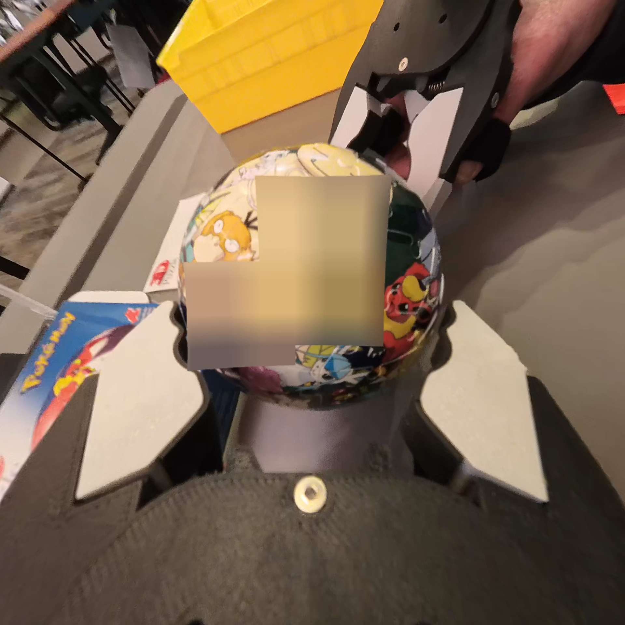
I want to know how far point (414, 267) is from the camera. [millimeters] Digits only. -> 97
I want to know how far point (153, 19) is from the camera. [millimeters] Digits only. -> 2247
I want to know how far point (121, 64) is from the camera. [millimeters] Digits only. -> 2531
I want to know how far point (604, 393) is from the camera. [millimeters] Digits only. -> 135
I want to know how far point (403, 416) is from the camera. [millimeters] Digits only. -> 162
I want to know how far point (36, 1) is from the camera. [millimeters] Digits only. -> 1911
